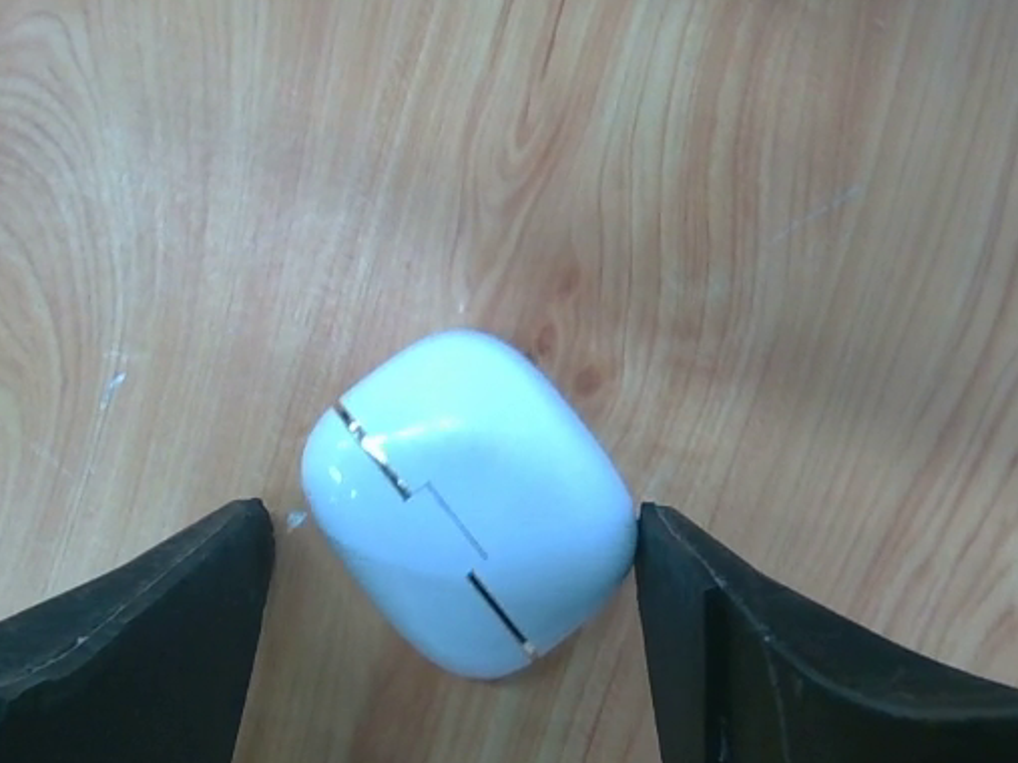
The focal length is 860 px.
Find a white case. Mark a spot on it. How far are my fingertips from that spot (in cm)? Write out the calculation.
Where the fingertips would meet: pixel (444, 531), depth ≈ 14.9 cm
White case: pixel (470, 502), depth ≈ 13.1 cm
Ahead = object depth - fingertip depth = 13.1 - 14.9 = -1.8 cm
Right of the fingertips ≈ 0.5 cm
Down from the fingertips ≈ -0.7 cm
Straight-line distance = √(ahead² + right² + down²) = √((-1.8)² + 0.5² + (-0.7)²) = 2.0 cm
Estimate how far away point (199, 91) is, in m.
0.156
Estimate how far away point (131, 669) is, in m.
0.091
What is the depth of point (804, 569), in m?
0.161
